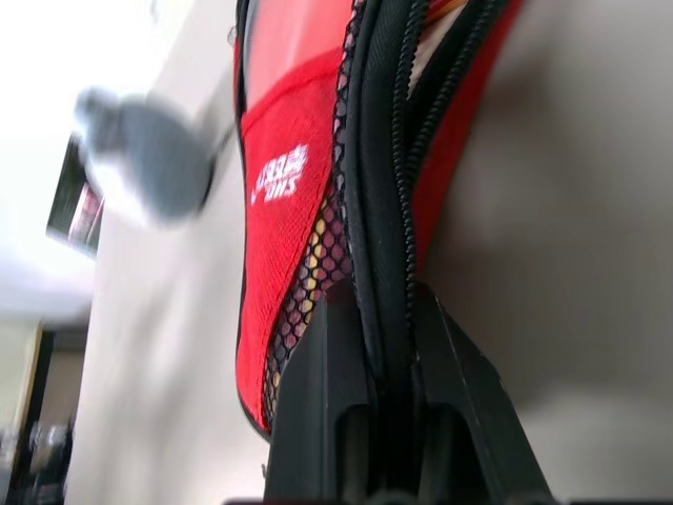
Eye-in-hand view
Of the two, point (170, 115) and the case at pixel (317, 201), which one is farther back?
point (170, 115)

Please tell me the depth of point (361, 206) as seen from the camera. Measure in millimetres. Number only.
74

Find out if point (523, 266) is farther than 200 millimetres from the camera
No

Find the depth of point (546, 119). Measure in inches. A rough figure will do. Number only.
4

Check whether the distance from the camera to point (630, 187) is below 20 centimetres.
Yes

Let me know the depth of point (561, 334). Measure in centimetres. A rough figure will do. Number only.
9

